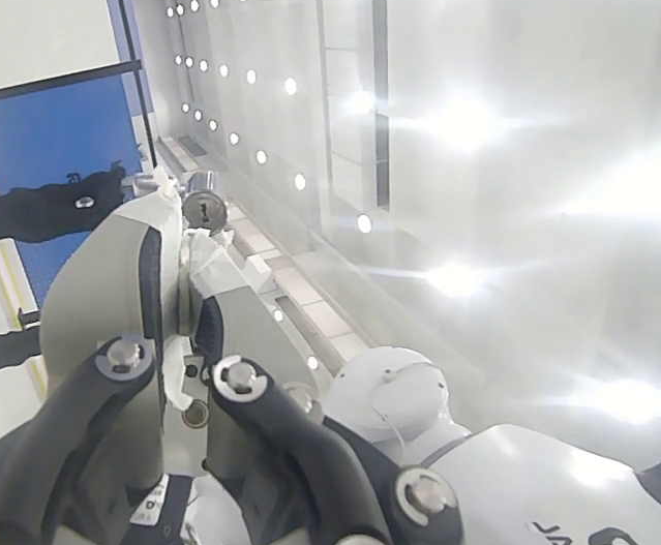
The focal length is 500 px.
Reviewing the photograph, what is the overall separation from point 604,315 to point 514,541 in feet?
14.68

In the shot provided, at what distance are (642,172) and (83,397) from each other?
446.4cm

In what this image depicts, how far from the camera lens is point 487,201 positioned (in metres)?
4.95

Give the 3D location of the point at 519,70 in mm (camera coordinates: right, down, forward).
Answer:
(1486, -1613, 4370)

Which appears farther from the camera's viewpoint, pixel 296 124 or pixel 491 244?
pixel 296 124

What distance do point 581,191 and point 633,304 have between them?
892mm

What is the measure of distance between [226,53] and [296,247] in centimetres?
309.3

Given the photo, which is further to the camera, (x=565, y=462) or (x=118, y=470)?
(x=565, y=462)

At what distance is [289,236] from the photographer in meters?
7.41

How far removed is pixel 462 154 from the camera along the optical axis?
16.464 ft

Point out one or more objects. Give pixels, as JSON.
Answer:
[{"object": "lock", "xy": [211, 186]}]

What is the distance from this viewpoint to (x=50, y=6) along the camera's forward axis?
226.8 cm

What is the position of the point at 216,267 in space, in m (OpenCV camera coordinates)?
(-0.028, -0.001, 0.124)

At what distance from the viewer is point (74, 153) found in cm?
269.8

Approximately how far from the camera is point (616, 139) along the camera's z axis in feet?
13.11

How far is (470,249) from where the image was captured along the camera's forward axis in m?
5.26

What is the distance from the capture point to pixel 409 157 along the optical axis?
5.55 meters
